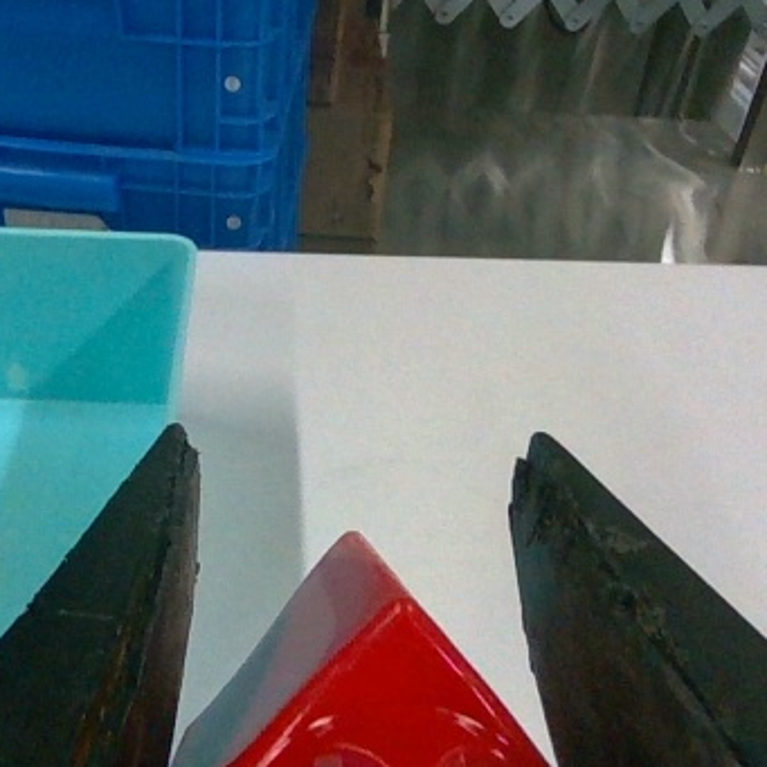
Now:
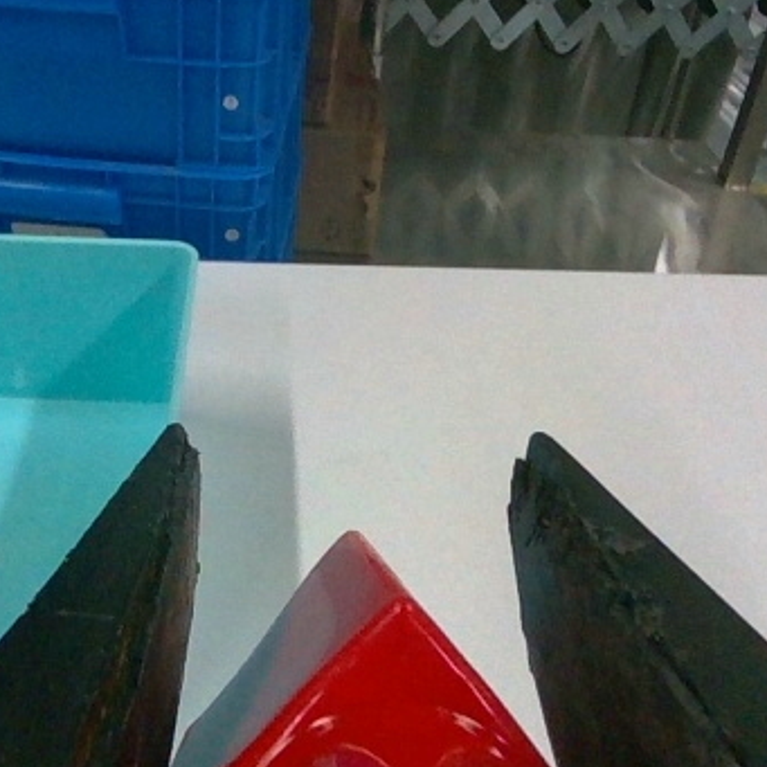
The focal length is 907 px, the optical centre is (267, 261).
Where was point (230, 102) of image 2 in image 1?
[232, 83]
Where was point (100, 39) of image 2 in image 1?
[94, 16]
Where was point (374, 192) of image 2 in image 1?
[380, 174]
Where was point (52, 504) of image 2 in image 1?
[43, 515]
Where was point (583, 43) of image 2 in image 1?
[593, 21]
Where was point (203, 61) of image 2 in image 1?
[203, 40]
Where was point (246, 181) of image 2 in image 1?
[248, 166]
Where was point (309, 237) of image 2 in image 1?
[313, 220]
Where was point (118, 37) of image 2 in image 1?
[113, 14]
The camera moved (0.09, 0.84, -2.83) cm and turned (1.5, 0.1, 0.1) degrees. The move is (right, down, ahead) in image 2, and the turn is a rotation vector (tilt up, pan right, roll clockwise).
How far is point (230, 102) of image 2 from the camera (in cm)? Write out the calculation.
Same point in image 1: (232, 83)
Lens distortion: small
Corrected for the turn = (232, 83) rotated by (-1.5, -0.1, -0.1) degrees = (230, 108)
Parallax in y = 108 − 102 = 6 px, too small to triangulate
Depth ≈ 63.9 cm
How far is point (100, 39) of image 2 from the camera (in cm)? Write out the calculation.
Same point in image 1: (94, 16)
Lens distortion: small
Corrected for the turn = (94, 16) rotated by (-1.5, -0.1, -0.1) degrees = (93, 42)
Parallax in x = 93 − 100 = -7 px, too small to triangulate
Depth ≈ 62.3 cm
